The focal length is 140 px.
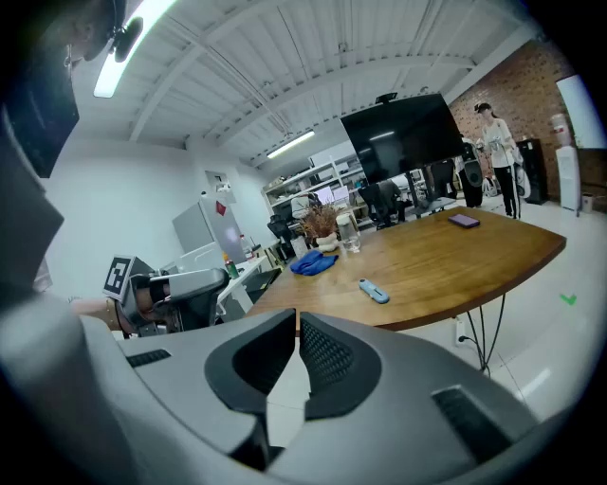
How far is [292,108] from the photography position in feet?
6.655

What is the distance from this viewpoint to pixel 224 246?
142.2 cm

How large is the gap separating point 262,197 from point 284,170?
1.043 m

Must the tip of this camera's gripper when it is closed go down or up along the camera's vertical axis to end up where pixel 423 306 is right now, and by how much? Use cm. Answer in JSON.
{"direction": "down", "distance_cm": 7.6}

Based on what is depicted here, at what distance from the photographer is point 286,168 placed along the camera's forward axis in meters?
3.639

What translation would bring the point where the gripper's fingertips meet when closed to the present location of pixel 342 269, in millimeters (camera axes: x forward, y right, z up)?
(390, 151, -49)

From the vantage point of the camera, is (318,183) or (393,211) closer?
(393,211)

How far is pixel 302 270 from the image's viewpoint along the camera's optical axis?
57.3cm

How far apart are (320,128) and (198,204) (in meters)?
3.115

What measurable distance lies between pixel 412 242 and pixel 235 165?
10.772 ft

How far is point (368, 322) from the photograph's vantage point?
251 mm

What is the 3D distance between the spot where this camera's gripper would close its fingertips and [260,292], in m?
1.215

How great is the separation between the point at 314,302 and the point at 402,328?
0.230 m

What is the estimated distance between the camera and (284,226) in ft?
8.950

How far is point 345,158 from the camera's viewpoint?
9.823 feet

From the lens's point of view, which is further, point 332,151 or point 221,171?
point 332,151

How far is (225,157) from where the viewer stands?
2373mm

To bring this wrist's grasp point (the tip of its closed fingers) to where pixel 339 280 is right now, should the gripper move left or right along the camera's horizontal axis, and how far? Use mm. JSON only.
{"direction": "right", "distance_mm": 123}

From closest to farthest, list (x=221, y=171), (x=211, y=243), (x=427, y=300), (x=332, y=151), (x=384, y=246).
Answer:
(x=427, y=300) < (x=384, y=246) < (x=211, y=243) < (x=221, y=171) < (x=332, y=151)

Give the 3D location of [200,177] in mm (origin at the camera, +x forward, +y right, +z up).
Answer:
(1726, -1483, 926)

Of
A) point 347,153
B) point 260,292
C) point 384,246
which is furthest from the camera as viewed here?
point 347,153

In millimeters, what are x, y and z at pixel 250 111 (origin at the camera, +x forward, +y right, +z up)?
(1774, -840, 2112)

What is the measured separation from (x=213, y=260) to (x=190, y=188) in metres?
1.500

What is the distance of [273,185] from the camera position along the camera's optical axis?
10.933 ft

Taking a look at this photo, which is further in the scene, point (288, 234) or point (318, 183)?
point (318, 183)

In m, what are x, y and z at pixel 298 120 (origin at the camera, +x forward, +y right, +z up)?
(2.449, -0.091, 2.493)

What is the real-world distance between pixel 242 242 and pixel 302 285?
697mm
